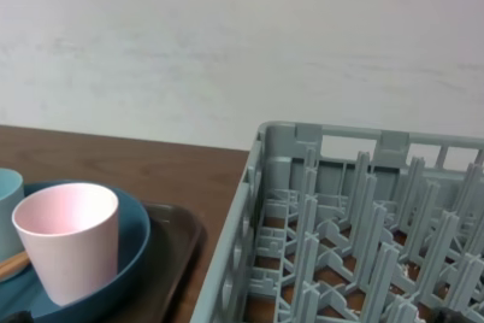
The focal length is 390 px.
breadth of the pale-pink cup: 6.9 cm
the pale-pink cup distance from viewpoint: 32.4 cm
